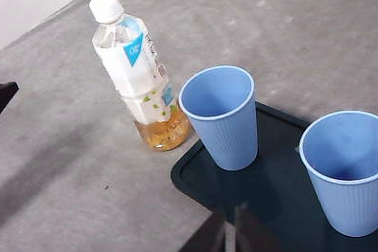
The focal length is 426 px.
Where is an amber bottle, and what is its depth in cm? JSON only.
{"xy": [138, 75], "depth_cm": 48.3}
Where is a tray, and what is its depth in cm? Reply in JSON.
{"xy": [286, 197], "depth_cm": 47.0}
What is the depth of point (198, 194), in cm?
49.9
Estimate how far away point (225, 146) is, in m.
0.471
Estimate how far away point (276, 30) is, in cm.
69.0
